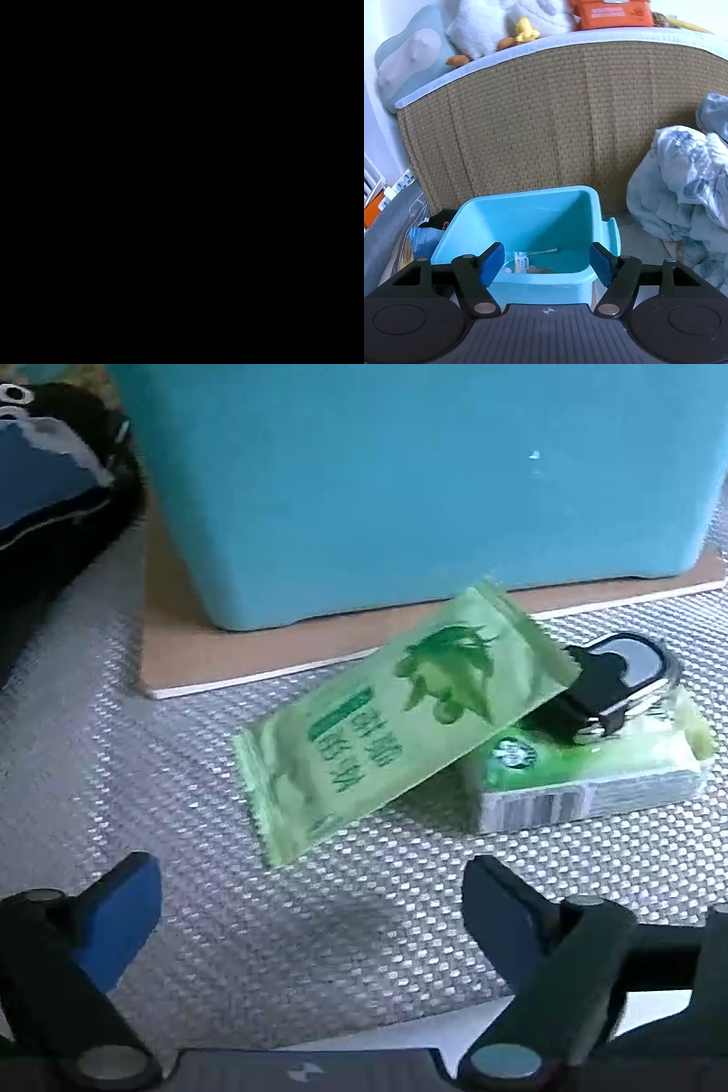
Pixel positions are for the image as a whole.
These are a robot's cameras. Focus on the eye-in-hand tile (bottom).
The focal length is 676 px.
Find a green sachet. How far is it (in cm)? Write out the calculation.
Position in the image: (401, 719)
Endpoints: (249, 808), (538, 626)
Span in pixels = √((538 − 249)² + (808 − 626)²) = 342 px
Real span ≈ 10.3 cm
Depth = focal length × real span ÷ span in pixels = 676 × 10.3 ÷ 342 = 20.4 cm
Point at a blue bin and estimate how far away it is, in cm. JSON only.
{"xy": [407, 441], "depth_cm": 19.8}
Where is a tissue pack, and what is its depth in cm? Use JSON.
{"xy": [589, 773], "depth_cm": 17.3}
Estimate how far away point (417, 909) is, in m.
0.176
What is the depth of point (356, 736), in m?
0.202
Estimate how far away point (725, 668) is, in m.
0.217
